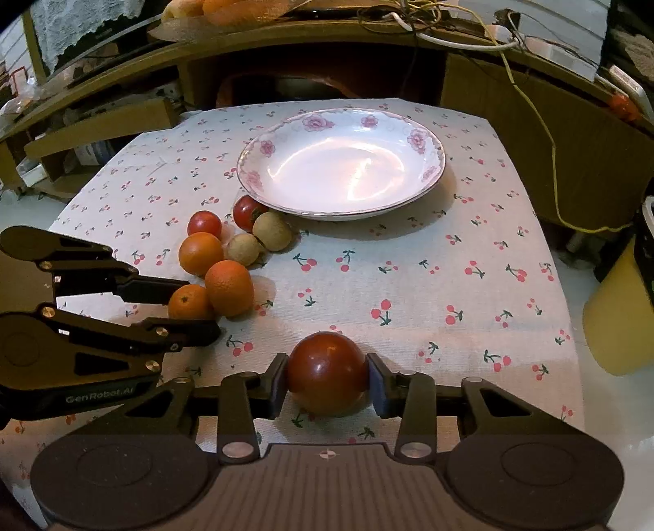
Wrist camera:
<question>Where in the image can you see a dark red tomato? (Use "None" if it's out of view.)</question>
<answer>(327,372)</answer>
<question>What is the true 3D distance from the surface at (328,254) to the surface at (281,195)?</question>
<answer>About 0.076 m.</answer>
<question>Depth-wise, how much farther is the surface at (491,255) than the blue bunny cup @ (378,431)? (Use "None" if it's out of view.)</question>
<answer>None</answer>
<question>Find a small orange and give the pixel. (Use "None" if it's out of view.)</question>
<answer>(188,302)</answer>
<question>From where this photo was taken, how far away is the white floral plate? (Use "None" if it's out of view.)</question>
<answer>About 0.206 m.</answer>
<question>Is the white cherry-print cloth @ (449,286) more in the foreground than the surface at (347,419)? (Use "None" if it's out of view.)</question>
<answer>No.</answer>
